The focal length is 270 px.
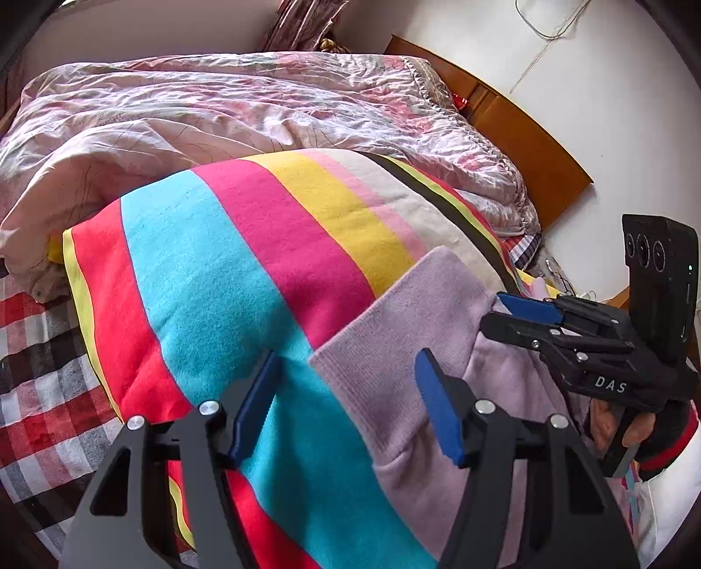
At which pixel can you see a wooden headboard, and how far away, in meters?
[525,131], 1.029 meters

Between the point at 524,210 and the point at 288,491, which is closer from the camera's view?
the point at 288,491

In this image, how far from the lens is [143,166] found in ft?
0.78

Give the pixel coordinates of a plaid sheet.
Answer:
[35, 359]

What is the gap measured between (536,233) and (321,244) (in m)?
1.43

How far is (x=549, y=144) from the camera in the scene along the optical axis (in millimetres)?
970

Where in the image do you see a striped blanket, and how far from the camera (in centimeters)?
[210,280], 12.0 centimeters

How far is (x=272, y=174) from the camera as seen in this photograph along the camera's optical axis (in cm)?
17.2

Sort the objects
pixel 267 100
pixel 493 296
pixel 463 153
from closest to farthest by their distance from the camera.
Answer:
1. pixel 493 296
2. pixel 267 100
3. pixel 463 153

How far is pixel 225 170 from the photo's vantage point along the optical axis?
0.557ft

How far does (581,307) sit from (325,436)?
20.7 centimetres

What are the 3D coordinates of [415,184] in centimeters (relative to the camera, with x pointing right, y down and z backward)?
(7.0, -10.9, -26.5)

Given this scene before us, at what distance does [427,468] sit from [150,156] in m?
0.40

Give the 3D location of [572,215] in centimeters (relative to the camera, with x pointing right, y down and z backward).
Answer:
(122.6, -40.1, -106.7)

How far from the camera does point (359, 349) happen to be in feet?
0.40

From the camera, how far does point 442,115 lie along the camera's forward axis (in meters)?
1.06

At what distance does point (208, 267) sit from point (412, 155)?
0.66 meters

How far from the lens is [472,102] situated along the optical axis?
3.771ft

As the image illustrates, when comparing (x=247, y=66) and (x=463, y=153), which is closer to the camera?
(x=247, y=66)

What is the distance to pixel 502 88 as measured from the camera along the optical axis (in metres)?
1.02
